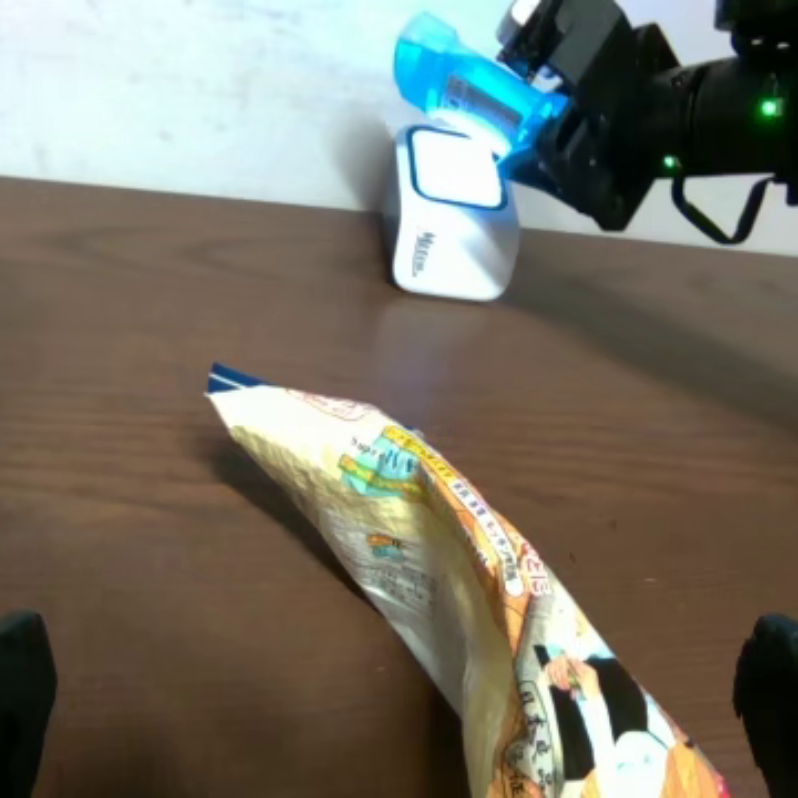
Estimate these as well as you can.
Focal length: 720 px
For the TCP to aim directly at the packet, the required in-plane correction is 0.042 m right and 0.069 m down.
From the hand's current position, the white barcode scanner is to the right.
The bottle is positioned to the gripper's right.
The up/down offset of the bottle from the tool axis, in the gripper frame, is 0.051 m up.
